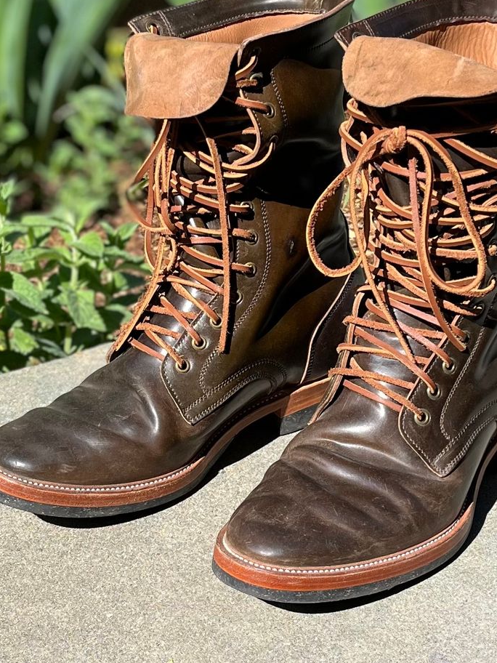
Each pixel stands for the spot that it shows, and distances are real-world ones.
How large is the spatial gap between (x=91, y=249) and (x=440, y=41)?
25.0 inches

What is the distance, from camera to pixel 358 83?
119 centimetres

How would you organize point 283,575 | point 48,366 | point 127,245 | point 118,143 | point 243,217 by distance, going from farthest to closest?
point 118,143 → point 127,245 → point 48,366 → point 243,217 → point 283,575

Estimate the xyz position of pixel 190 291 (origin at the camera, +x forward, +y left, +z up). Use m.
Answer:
(1.39, 0.07, 0.05)

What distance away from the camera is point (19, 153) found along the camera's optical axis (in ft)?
9.01

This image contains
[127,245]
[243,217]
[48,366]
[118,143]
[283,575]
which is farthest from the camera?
[118,143]

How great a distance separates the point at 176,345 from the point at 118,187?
143 centimetres

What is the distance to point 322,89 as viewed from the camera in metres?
1.37

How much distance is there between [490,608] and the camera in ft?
3.95

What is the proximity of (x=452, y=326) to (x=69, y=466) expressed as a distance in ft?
1.40

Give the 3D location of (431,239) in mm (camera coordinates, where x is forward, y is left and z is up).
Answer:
(1259, -190, 95)

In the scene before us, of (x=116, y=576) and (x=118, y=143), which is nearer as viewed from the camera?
(x=116, y=576)

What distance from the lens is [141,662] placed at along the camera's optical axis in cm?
117

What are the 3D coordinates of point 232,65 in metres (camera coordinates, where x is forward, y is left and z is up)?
(1.26, 0.02, 0.28)

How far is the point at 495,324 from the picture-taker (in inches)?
51.5

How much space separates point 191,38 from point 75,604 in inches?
25.0

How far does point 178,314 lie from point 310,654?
0.41m

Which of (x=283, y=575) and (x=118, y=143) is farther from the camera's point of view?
(x=118, y=143)

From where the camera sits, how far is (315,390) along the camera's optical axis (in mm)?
1498

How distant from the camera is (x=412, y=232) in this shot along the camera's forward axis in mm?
1271

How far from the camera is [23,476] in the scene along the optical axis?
129 centimetres

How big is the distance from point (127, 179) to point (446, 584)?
178 centimetres

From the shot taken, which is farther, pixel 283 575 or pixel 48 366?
pixel 48 366
